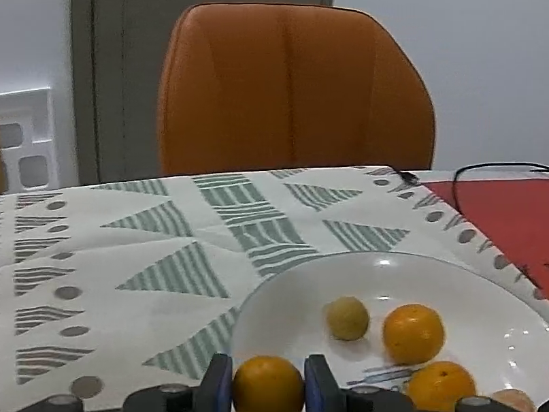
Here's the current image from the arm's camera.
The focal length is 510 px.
Q: Pushing the white plate at pixel <496, 337> from its right side in the image, would it travel toward the edge or the middle of the photo? Answer in JSON.
A: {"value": "the middle"}
Q: If the left and right halves of the photo were swapped, would the small orange fruit at pixel <413, 334> end up in the right half? Answer in JSON.
A: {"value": "no"}
